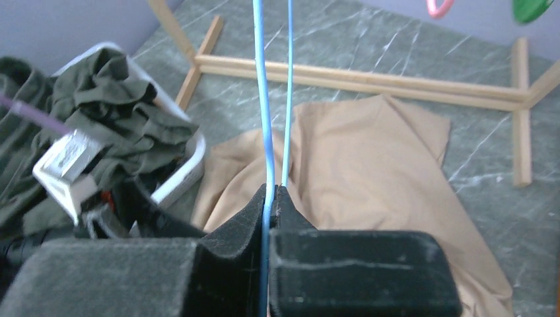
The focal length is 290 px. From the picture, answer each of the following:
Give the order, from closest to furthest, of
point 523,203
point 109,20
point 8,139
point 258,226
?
point 258,226, point 8,139, point 523,203, point 109,20

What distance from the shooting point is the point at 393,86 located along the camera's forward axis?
498 mm

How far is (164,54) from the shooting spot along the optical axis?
2.130 feet

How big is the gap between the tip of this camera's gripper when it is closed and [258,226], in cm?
6.0

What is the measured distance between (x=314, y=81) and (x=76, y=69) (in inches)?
15.76

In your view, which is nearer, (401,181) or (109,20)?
(401,181)

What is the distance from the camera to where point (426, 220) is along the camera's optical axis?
426mm

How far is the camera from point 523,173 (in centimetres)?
41.2

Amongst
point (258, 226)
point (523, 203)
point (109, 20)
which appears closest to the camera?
point (258, 226)

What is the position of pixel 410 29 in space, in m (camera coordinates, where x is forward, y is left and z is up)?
(0.570, -0.251, 0.256)

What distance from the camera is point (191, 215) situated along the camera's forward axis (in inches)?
19.10

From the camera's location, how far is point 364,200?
45.2 centimetres

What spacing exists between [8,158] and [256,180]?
32.7 centimetres

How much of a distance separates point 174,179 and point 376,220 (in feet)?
1.001

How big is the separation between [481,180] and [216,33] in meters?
0.587

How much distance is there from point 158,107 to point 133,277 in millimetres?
436

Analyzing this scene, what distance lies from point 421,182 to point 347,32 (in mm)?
342

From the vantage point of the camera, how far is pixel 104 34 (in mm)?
613

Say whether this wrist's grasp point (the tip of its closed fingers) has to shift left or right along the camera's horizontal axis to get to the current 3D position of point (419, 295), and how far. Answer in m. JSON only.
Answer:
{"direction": "right", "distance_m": 0.020}

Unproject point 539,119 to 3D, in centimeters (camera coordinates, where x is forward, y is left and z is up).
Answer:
(46.0, -41.4, 6.1)

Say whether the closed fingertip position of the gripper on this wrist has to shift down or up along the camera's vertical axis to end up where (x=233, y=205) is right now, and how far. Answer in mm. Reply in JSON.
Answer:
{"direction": "down", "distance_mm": 57}

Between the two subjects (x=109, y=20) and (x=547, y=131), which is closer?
(x=547, y=131)

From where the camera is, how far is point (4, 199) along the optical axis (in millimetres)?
362

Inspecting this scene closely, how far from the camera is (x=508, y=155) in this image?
1.461 ft

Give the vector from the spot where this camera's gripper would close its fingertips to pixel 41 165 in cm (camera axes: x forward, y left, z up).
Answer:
(6.4, 17.7, 1.2)

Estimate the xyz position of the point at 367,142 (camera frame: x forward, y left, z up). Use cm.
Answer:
(48.9, -14.0, 2.5)
